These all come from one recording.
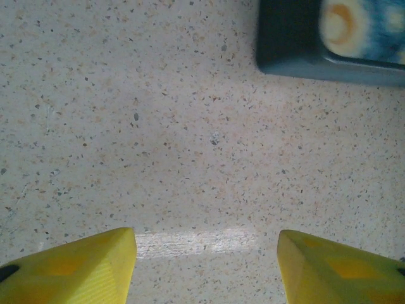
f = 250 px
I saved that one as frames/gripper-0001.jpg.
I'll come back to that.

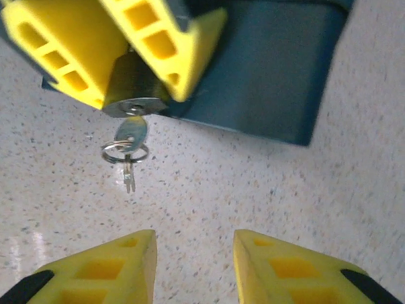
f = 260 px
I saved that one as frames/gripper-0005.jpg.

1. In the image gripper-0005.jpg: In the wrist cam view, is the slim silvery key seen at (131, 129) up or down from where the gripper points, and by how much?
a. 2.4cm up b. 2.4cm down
a
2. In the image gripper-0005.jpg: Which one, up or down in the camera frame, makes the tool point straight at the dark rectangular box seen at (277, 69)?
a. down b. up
b
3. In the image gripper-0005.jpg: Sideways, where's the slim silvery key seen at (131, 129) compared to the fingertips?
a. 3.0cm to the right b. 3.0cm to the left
b
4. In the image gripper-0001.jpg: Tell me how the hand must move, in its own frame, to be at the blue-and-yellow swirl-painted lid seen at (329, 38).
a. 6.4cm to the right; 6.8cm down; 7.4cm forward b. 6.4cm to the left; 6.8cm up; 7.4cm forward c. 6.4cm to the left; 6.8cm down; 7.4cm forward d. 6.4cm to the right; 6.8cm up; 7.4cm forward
d
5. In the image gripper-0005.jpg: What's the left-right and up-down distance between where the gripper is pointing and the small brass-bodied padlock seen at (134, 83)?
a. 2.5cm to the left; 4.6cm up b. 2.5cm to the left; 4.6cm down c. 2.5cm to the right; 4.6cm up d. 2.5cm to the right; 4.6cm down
a
